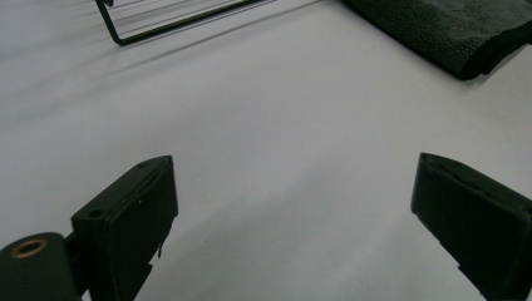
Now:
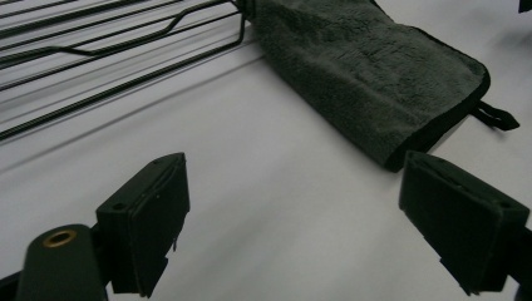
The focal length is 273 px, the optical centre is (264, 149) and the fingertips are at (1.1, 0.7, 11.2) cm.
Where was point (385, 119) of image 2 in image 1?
[461, 30]
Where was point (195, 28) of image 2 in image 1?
out of view
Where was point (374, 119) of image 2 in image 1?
[451, 30]
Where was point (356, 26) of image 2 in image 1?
out of view
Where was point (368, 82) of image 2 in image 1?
[440, 2]
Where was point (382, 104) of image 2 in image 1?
[457, 18]
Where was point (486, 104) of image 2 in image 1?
out of view
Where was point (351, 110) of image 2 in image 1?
[429, 25]
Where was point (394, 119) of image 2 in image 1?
[469, 30]
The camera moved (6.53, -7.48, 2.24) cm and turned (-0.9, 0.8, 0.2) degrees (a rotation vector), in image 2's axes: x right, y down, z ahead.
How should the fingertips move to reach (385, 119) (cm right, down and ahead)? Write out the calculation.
In image 1: (461, 30)
Lens distortion: small
With the camera's turn undone = (461, 30) rotated by (0.9, -0.8, -0.2) degrees = (456, 25)
Parallax in y = 25 - 119 = -94 px
Pixels from centre = 25 - 149 = -124 px
Depth = (focal length · move down - pixels from centre · move ahead) / parallax = (273 · (-7.48) - (-124) · 2.24) / (-94) = (-2042.04 - (-277.76)) / (-94) = -1764.28 / (-94) = 18.8 cm
Right of the camera = (x - centre x) · depth / focal length = (385 - 264) · 18.8 / 273 = 8.3 cm
Down from the camera = (y - centre y) · depth / focal length = (119 - 149) · 18.8 / 273 = -2.1 cm
Offset = (right, down, depth) - fingertips = (8.3, -2.1, 18.8) - (1.1, 0.7, 11.2) = (7.2, -2.8, 7.6) cm
Would the fingertips close on that exact spot? no
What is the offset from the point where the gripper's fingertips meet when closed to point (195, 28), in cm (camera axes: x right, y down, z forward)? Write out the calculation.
In image 1: out of view, so can't triangulate
Depth by eye ≈ 25.4 cm
Right of the camera ≈ -6.6 cm
Down from the camera ≈ -11.4 cm
Offset = (right, down, depth) - fingertips = (-6.6, -11.4, 25.4) - (1.1, 0.7, 11.2) = (-7.7, -12.1, 14.2) cm
Would the fingertips close on that exact spot? no
